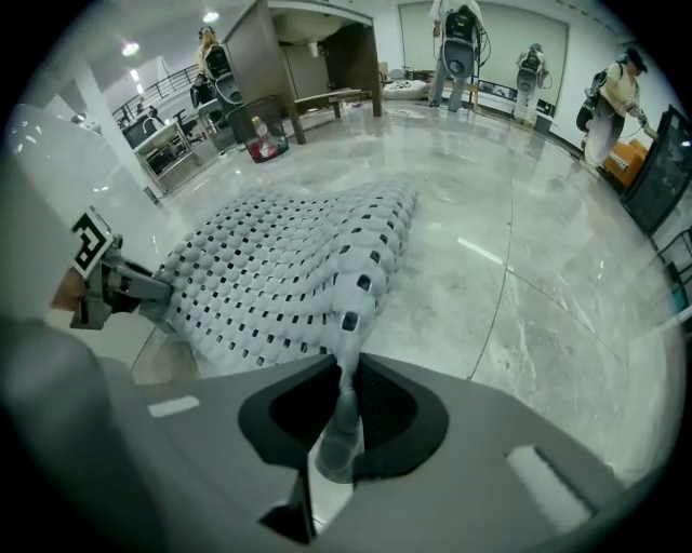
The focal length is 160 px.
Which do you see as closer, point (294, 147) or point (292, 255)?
point (292, 255)

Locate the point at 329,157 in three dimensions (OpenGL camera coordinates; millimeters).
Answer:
(-68, 393, -481)

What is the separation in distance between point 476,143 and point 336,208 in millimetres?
767

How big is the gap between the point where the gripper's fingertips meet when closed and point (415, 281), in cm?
13.6

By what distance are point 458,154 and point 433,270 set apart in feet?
1.629

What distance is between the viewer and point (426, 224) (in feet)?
0.813

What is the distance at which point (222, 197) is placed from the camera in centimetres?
48.5

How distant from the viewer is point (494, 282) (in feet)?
0.575

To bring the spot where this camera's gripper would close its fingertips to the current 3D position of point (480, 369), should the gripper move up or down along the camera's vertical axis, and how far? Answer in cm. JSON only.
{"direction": "down", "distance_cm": 5.1}

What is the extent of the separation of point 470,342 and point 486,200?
0.301m

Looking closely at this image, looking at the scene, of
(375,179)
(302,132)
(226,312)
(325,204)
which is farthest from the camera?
(302,132)

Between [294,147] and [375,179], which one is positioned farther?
[294,147]

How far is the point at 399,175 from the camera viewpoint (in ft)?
1.133

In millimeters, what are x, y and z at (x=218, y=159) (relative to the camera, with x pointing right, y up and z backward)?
(-1325, 1154, -1179)

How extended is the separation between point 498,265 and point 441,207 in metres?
0.142

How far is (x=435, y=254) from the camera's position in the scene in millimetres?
214

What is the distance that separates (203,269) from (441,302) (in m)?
0.347

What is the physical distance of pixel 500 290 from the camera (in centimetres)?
16.9

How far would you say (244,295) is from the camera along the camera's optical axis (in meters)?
0.199

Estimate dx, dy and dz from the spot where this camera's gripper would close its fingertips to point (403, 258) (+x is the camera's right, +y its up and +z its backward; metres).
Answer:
(0.083, 0.072, -0.112)

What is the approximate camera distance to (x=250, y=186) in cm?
47.0

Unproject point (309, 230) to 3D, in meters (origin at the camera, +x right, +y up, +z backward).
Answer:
(-0.063, 0.067, -0.249)

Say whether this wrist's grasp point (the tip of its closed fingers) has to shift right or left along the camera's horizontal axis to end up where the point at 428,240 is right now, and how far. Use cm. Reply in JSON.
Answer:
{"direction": "right", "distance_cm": 12.8}

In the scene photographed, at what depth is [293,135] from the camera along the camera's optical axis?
2.893 feet

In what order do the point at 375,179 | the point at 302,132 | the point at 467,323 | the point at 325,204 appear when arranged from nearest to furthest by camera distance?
the point at 467,323
the point at 325,204
the point at 375,179
the point at 302,132

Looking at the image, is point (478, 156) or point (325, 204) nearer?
point (325, 204)

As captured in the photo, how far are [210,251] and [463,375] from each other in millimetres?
381
